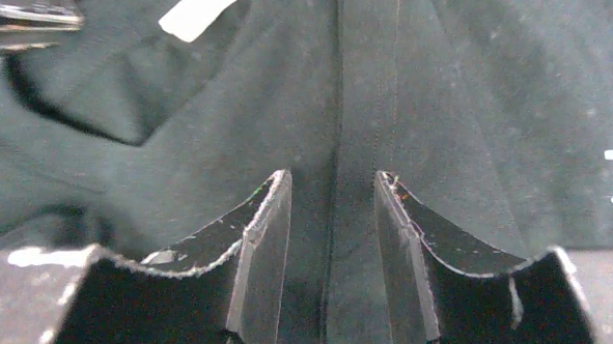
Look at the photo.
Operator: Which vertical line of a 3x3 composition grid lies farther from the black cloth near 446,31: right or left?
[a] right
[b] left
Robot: b
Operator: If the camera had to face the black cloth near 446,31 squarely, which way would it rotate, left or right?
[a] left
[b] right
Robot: b
